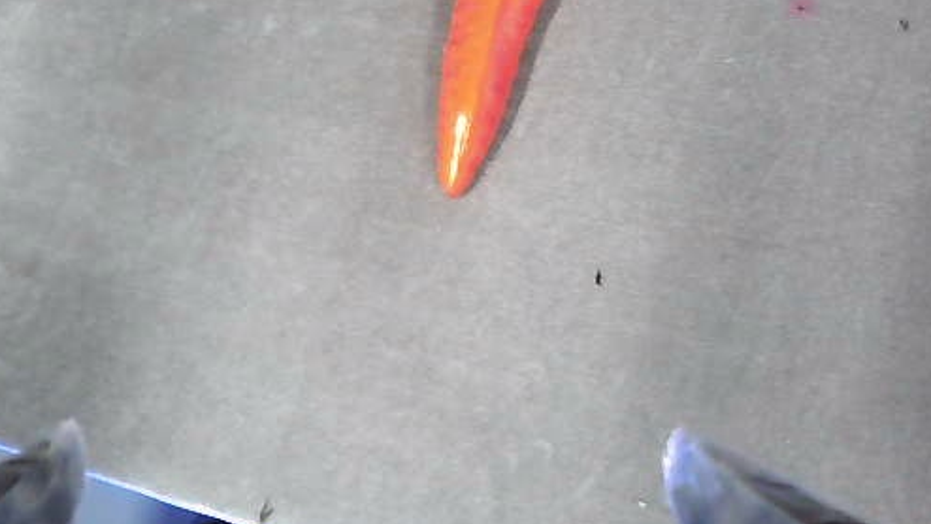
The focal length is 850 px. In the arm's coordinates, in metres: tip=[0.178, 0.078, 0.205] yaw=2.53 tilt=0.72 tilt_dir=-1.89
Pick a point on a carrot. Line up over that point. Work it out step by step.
Carrot: at (498, 10)
Where the gripper would land: (507, 519)
Error right in the image ≈ 0.008 m
Error up in the image ≈ 0.192 m
Image right, in the arm's axes = (cos(yaw), sin(yaw)) = (cos(2.53), sin(2.53)) = (-0.819, 0.574)
Image up, in the arm's axes = (-sin(yaw), cos(yaw)) = (-0.574, -0.819)
Move = error right × image right + error up × image up = 0.008 × (-0.819, 0.574) + 0.192 × (-0.574, -0.819) = (-0.117, -0.153) m
Target = tip + move = (0.178, 0.078) + (-0.117, -0.153) = (0.061, -0.075) m
Length of the move = √((-0.117)² + (-0.153)²) = 0.193 m
Lined up already (within 0.02 m)? 0.193 ≥ 0.02, so no
